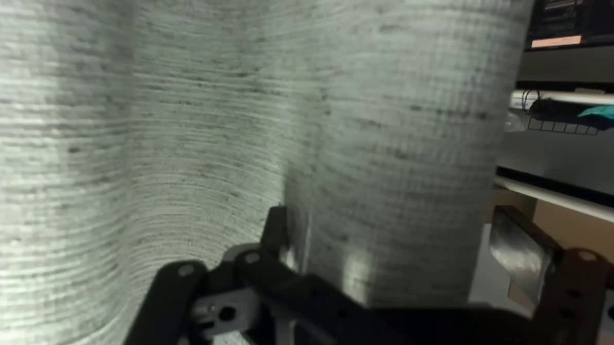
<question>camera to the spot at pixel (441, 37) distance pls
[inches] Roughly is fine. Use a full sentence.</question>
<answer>From the viewpoint of this photo, the spot at pixel (441, 37) is 3 in away.</answer>
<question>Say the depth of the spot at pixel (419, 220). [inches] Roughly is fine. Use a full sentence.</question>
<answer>From the viewpoint of this photo, the spot at pixel (419, 220) is 4 in away.</answer>
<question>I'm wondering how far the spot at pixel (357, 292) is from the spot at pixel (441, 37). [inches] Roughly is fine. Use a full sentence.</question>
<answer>The actual distance between the spot at pixel (441, 37) and the spot at pixel (357, 292) is close to 3 in.</answer>
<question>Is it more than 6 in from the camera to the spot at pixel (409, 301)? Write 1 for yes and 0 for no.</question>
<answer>0</answer>
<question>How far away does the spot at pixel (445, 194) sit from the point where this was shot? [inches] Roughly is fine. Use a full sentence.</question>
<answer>Measured from the camera, the spot at pixel (445, 194) is 4 in away.</answer>
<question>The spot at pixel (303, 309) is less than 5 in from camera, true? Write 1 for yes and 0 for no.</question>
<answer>1</answer>
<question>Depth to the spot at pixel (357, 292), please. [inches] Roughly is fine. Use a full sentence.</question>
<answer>The distance from the camera to the spot at pixel (357, 292) is 4 in.</answer>
